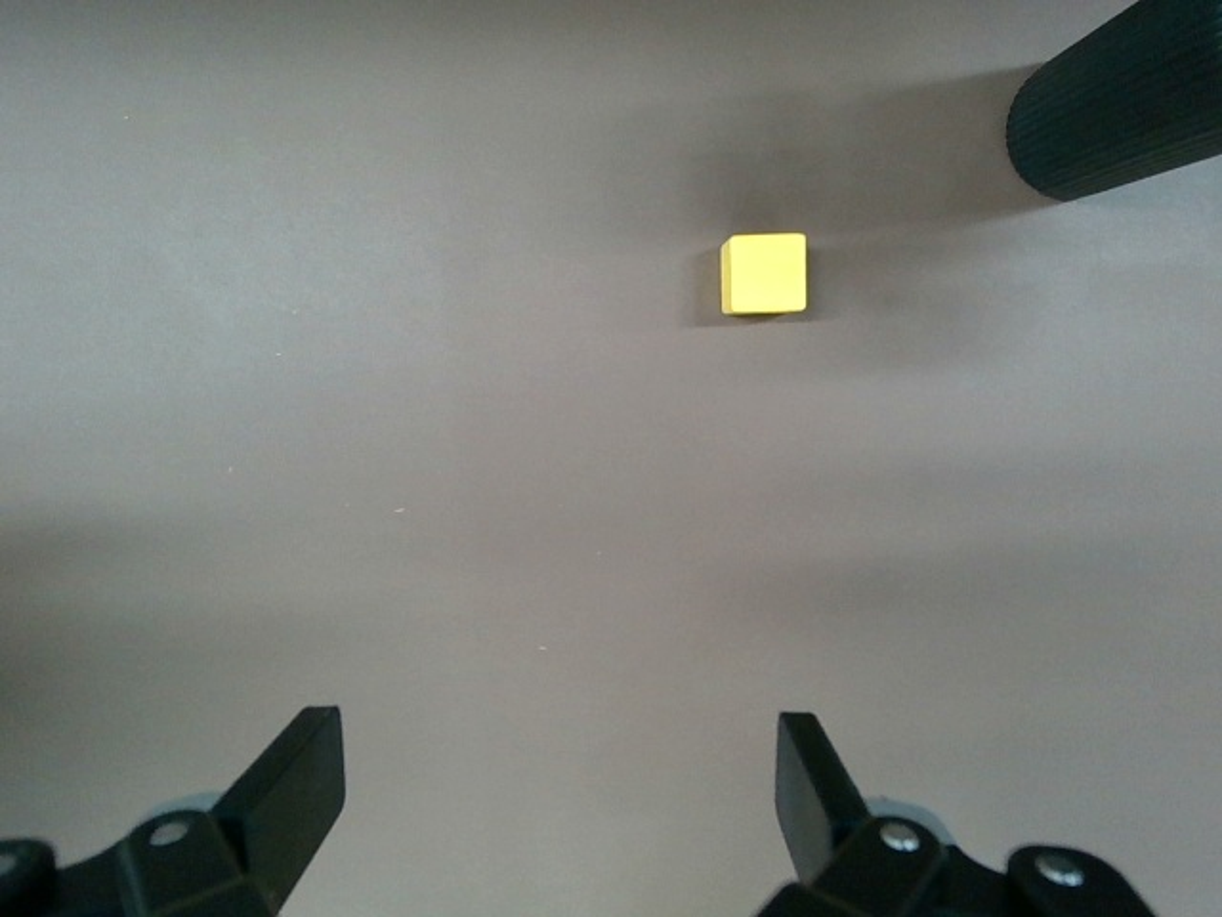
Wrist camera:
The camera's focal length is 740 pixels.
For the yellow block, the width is 5.3 centimetres.
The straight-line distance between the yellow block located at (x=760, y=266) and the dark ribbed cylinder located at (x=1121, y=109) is 20.9 centimetres.
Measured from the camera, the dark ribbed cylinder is 39.9 centimetres away.
